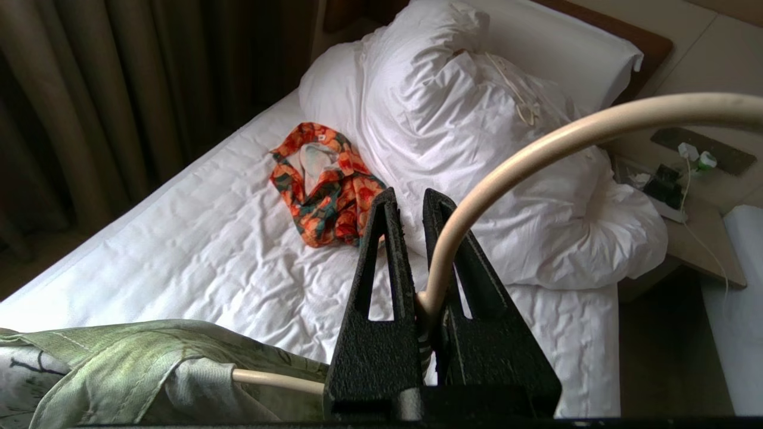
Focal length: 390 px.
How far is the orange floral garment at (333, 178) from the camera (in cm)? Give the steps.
Actual size ≈ 22.8 cm
Opposite edges: (290, 212), (361, 157)
Apparent size = √((361 - 290)² + (212 - 157)²) = 90 px
Depth = focal length × actual size / apparent size = 390 × 22.8 / 90 = 98.8 cm
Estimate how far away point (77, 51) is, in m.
1.24
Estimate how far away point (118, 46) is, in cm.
132.8
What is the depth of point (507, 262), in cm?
89.5
